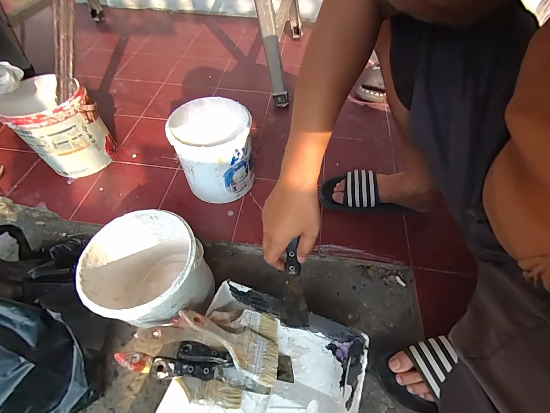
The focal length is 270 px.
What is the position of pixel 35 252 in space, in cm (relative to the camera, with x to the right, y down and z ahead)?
(-54.4, 10.4, 60.4)

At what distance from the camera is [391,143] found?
2.698 feet

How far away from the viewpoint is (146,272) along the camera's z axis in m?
0.60

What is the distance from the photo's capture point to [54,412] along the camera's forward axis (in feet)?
1.42

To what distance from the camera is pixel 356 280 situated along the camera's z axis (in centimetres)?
60.5

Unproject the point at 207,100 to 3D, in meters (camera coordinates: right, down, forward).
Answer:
(-0.155, -0.243, 0.614)

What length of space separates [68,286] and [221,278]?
0.926 ft

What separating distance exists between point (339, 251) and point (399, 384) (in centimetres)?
26.0

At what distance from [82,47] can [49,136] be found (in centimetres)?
86.8

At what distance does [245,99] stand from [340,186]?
52.3 centimetres

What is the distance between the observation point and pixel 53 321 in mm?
447

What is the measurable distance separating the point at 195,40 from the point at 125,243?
3.376 feet

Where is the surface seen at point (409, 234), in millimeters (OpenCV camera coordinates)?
(379, 80, 746)

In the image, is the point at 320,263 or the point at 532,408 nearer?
the point at 532,408

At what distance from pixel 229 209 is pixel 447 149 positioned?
47.0 centimetres

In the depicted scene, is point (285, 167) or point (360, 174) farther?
point (360, 174)

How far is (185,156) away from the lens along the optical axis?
559 mm

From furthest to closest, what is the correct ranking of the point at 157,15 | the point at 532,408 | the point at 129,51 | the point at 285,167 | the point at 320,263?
1. the point at 157,15
2. the point at 129,51
3. the point at 320,263
4. the point at 285,167
5. the point at 532,408

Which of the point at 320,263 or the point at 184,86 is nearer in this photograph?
the point at 320,263

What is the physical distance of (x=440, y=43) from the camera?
1.097ft

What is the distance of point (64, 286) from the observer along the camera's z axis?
49.1 centimetres

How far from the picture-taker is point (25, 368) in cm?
40.4

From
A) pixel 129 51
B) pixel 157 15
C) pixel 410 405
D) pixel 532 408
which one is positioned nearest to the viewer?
pixel 532 408
